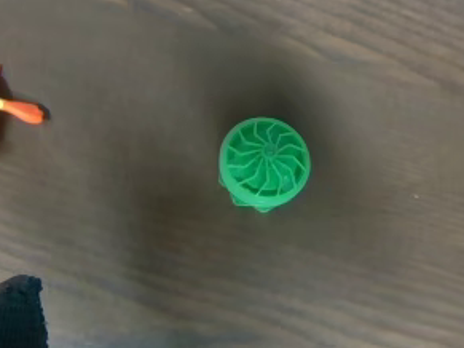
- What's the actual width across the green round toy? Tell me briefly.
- To fit around the green round toy, the fingers should spread 5.1 centimeters.
